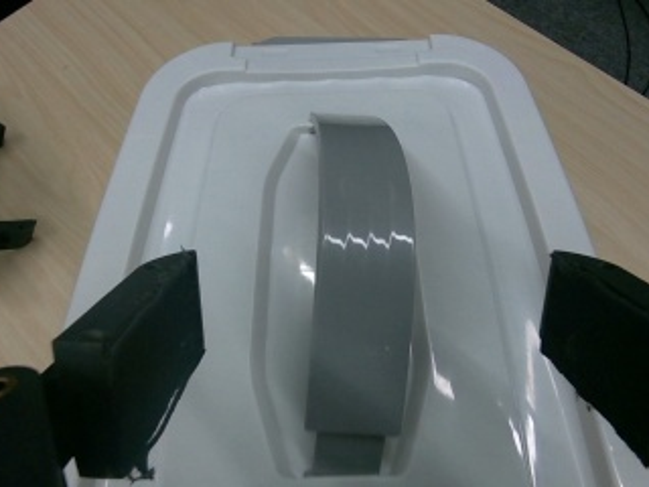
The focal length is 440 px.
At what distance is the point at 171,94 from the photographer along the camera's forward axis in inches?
8.05

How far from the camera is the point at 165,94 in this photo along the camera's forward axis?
0.671ft

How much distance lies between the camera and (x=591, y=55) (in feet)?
3.651

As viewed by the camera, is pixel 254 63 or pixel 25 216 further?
pixel 25 216

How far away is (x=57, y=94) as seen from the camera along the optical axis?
0.370 metres

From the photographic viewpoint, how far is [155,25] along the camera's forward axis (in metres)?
0.391

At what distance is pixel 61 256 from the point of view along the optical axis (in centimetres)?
31.7

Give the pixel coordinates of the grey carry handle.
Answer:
[362, 264]

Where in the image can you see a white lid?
[209,173]

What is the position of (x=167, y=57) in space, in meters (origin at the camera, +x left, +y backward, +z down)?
(0.134, -0.377, -0.158)

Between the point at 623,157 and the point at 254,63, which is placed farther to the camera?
the point at 623,157

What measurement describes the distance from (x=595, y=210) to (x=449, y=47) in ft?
0.593

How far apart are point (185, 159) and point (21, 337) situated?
0.646ft

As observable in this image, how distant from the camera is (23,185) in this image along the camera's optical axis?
34.0cm

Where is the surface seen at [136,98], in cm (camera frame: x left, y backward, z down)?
(15.4, -36.3, -11.9)

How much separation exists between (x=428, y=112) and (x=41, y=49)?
14.36 inches

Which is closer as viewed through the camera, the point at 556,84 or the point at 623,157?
the point at 623,157

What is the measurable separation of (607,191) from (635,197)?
0.020m

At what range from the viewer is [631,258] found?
293mm
